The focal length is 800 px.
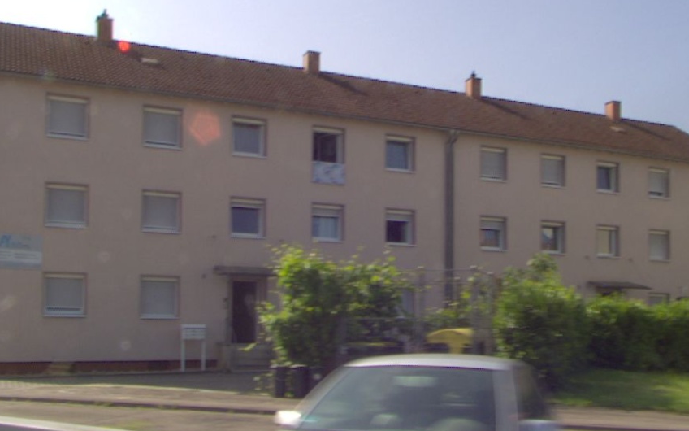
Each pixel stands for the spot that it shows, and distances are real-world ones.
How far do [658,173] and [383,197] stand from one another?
13.6 meters

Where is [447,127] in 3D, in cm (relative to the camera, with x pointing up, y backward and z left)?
(315, -3037, -390)

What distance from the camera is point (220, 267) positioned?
26092mm

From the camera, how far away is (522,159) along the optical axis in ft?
104

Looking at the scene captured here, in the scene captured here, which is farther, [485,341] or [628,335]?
[628,335]

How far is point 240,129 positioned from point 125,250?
5.63 metres

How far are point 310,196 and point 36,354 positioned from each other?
10095 mm

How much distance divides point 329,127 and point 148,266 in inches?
312

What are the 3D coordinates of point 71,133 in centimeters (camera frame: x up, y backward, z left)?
(238, -2527, 842)

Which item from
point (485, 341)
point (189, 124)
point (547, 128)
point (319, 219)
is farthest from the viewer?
point (547, 128)

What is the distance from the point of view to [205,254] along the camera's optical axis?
26.2 metres

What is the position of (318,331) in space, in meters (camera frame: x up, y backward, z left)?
(-2.48, -17.65, 0.58)

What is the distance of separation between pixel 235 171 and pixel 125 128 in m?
3.69

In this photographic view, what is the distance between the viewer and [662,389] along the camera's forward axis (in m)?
18.0

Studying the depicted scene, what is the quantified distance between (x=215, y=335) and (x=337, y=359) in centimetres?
945

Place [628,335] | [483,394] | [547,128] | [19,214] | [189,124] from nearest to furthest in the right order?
[483,394] → [628,335] → [19,214] → [189,124] → [547,128]

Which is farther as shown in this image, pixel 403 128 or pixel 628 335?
pixel 403 128

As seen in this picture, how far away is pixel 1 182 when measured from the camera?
2408cm

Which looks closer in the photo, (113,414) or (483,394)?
(483,394)

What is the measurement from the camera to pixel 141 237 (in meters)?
25.5

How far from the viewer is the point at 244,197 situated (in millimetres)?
27011

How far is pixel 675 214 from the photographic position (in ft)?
114

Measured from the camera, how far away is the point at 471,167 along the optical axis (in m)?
30.7
